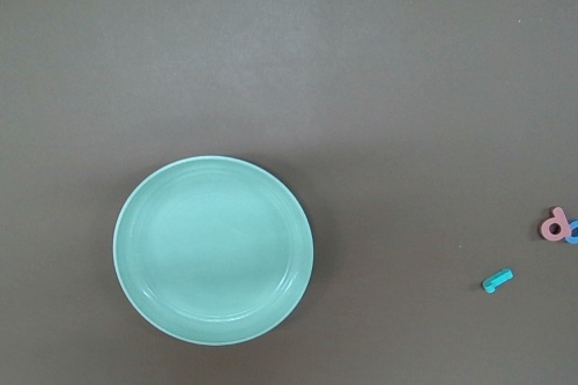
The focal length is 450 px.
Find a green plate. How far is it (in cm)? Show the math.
Position in the image: (215, 251)
Endpoints: (113, 250), (312, 250)
Size in pixels = 312 − 113 = 199 px
True size ≈ 19.6 cm
Distance = focal length × true size ÷ size in pixels = 450 × 19.6 ÷ 199 = 44.3 cm
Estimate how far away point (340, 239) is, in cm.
46.3
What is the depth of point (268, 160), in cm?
43.9
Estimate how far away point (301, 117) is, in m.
0.426
